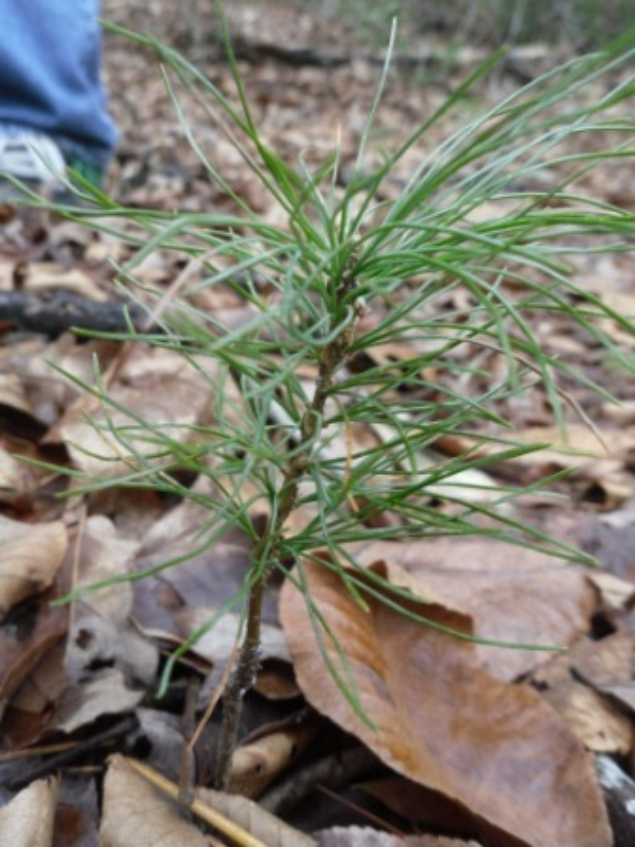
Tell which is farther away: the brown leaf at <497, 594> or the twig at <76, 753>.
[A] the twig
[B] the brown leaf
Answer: B
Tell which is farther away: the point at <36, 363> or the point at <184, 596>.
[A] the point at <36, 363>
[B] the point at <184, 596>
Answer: A
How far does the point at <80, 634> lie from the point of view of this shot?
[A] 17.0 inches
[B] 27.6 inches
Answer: A
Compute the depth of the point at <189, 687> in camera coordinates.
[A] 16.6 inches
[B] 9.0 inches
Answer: A
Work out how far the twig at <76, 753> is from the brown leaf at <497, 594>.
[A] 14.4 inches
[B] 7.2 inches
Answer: B
